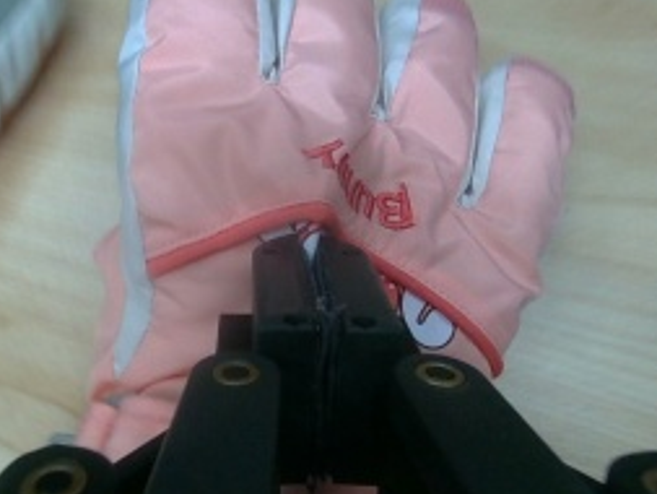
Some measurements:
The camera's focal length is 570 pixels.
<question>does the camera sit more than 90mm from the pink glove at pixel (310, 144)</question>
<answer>Yes.</answer>
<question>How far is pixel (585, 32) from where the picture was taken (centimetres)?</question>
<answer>Roughly 20.1cm.</answer>
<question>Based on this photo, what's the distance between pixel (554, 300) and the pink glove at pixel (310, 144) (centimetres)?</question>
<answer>Roughly 8.3cm.</answer>
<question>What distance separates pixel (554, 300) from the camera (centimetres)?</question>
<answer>Roughly 15.9cm.</answer>
